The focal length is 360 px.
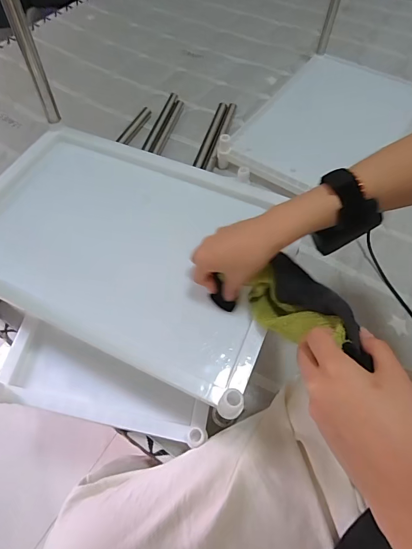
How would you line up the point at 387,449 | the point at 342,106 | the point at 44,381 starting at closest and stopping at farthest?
the point at 387,449 → the point at 44,381 → the point at 342,106

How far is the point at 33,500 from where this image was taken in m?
0.814

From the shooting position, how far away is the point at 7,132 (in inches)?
30.01

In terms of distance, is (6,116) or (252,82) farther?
(252,82)

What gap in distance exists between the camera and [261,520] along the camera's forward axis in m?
0.356

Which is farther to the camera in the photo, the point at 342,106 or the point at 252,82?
the point at 252,82

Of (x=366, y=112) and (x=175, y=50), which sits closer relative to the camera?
(x=366, y=112)

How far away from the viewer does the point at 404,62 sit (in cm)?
89.8

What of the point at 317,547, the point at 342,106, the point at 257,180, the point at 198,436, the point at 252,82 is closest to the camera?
the point at 317,547

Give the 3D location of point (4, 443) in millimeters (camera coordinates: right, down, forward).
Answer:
(-497, 414, 880)

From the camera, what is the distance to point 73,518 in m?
0.395

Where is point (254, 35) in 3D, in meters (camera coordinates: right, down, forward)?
(0.135, -0.668, 0.959)

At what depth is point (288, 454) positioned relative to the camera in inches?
14.88

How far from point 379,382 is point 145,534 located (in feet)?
0.894

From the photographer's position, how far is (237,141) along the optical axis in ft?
2.316

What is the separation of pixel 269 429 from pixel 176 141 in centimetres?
58.6

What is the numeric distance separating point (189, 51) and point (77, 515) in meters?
1.013

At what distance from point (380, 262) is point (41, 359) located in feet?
1.805

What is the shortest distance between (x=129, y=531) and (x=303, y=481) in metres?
0.179

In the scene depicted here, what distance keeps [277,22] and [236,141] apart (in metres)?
0.560

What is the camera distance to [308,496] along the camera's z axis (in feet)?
1.184

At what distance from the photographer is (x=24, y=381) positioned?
18.93 inches

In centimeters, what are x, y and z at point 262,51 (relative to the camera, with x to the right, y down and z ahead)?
(14.9, -59.6, 92.0)
